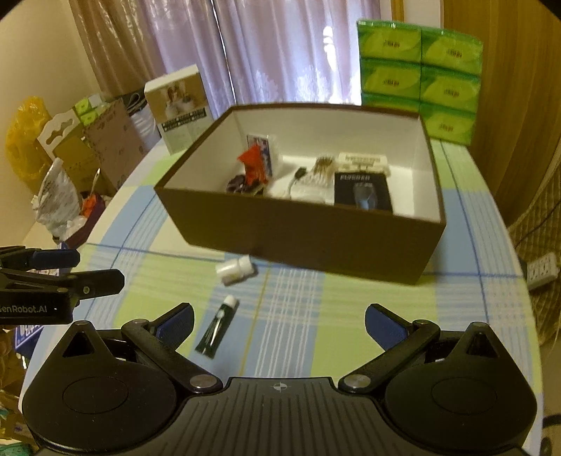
Q1. which of the spot at pixel <409, 169> and the brown box at pixel <302, 235> does the camera see from farther away
Format: JSON
A1. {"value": "spot at pixel <409, 169>"}

Q2. Find the depth of the small white bottle at pixel <235, 269>. Measure in m. Format: JSON
A2. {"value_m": 0.34}

Q3. How far off is the spot at pixel <90, 192> from whoever took this picture (m)? Format: JSON
A3. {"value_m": 1.02}

Q4. If I'm looking through this camera, how far away is the spot at pixel <332, 68> (m)? Format: JSON
A4. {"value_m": 1.16}

Q5. i need the depth for the spot at pixel <451, 73>
Measure in m. Format: JSON
A5. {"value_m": 0.35}

Q6. The brown box at pixel <302, 235> to the small white bottle at pixel <235, 269>, how far (m)? Format: JSON
A6. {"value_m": 0.10}

Q7. how far between the spot at pixel <381, 98> and the spot at pixel <336, 288>
Measure in m. Format: JSON
A7. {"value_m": 0.43}

Q8. Next: the spot at pixel <381, 98> or the spot at pixel <336, 288>, which is closer to the camera? Format: JSON
A8. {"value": "spot at pixel <336, 288>"}

